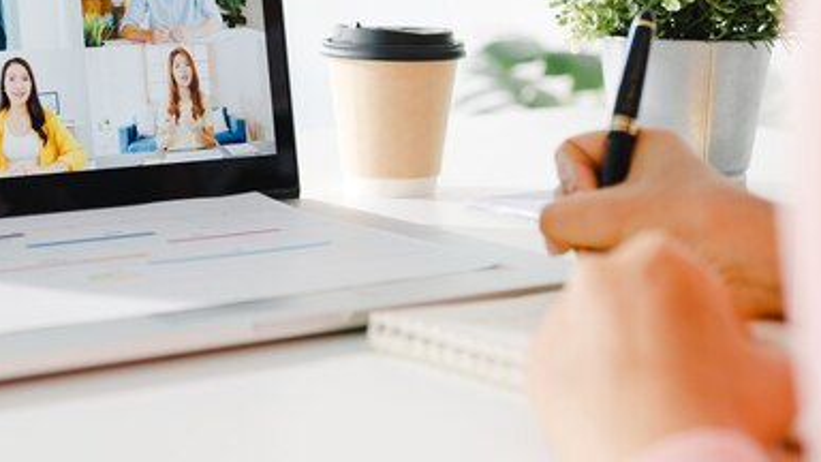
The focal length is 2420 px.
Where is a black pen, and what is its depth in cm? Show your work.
Location: (627, 101)
Edges: (610, 185), (646, 11)
Span in pixels = √((646 - 610)² + (185 - 11)²) = 178 px
True span ≈ 8.8 cm
Depth = focal length × true span / span in pixels = 2420 × 8.8 / 178 = 119.6 cm
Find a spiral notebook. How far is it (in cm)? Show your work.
Location: (465, 334)
Edges: (368, 336), (537, 328)
Span in pixels = √((537 - 368)² + (336 - 328)²) = 169 px
True span ≈ 7.5 cm
Depth = focal length × true span / span in pixels = 2420 × 7.5 / 169 = 107.4 cm
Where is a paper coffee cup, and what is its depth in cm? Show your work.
Location: (392, 105)
Edges: (390, 195), (394, 28)
Span in pixels = √((394 - 390)² + (195 - 28)²) = 167 px
True span ≈ 10.1 cm
Depth = focal length × true span / span in pixels = 2420 × 10.1 / 167 = 146.4 cm
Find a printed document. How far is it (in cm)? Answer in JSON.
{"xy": [97, 264], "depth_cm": 118.9}
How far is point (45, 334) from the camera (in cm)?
106.9
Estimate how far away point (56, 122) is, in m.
1.340
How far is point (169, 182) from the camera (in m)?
1.359
